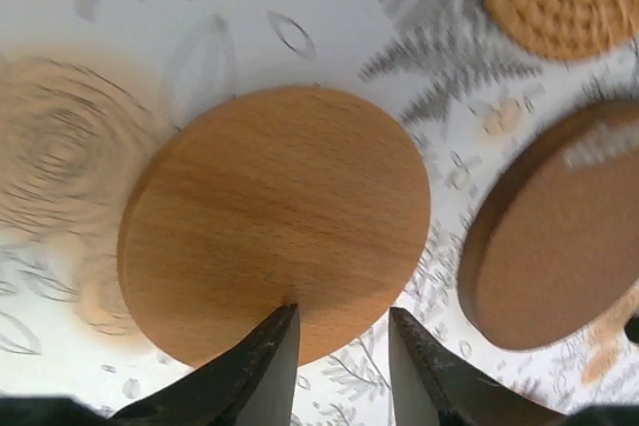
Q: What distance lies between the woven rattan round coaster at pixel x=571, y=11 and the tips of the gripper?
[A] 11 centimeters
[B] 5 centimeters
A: [A] 11 centimeters
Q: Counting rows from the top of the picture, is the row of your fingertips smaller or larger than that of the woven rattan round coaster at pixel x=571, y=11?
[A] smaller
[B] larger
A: [B] larger
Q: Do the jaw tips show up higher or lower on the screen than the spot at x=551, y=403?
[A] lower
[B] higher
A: [B] higher
